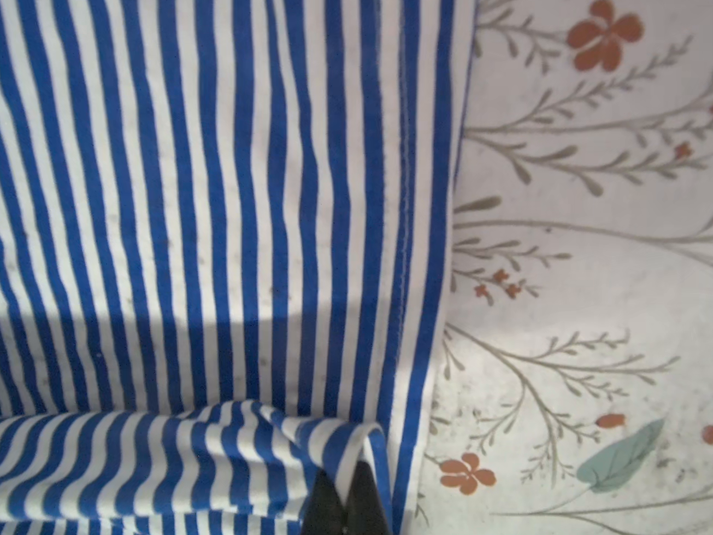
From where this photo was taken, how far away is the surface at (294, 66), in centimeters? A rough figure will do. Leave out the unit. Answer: 9
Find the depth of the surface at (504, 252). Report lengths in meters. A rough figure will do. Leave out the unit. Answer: 0.10
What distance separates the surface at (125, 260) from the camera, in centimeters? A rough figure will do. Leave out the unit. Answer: 11
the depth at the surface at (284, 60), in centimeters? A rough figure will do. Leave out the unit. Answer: 9
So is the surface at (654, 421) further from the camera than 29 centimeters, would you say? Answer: Nope.
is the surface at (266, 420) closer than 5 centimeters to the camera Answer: Nope.
